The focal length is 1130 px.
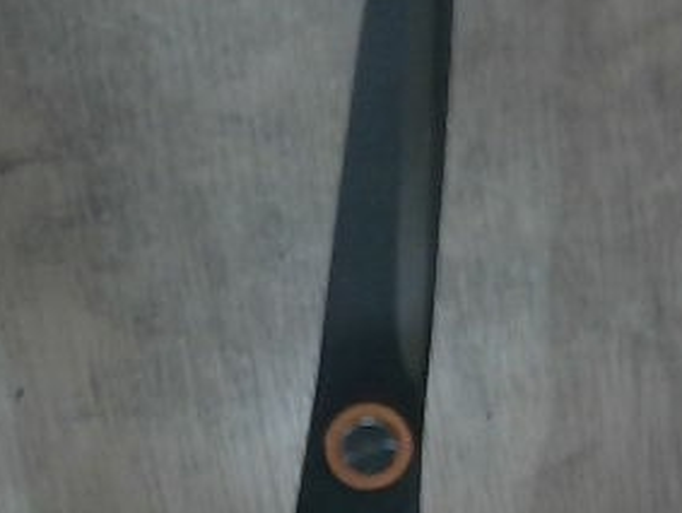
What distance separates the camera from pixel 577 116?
0.627 ft

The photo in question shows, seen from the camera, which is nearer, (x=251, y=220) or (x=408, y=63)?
(x=408, y=63)

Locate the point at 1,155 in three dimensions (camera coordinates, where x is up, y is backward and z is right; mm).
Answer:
(18, -193, -59)

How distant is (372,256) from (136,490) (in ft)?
0.306

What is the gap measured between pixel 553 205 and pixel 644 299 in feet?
0.075

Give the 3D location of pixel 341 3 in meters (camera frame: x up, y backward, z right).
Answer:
(0.042, -0.188, 0.000)

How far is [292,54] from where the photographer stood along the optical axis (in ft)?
0.622

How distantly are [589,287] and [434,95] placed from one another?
7.6cm

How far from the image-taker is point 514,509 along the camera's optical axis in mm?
203

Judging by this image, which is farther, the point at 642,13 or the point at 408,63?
the point at 642,13

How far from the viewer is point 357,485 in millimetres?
133

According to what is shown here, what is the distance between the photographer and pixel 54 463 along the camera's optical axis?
20.3 centimetres

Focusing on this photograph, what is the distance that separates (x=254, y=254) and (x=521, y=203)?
0.152ft

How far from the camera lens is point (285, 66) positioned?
190mm

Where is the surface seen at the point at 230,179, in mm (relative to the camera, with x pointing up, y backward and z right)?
(13, -193, -19)

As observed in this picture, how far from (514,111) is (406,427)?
0.077 metres

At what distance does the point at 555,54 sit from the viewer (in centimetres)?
18.9

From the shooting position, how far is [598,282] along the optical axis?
0.643 ft

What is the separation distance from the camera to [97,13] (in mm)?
189

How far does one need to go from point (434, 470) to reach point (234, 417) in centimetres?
3.7

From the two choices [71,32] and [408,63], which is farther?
[71,32]
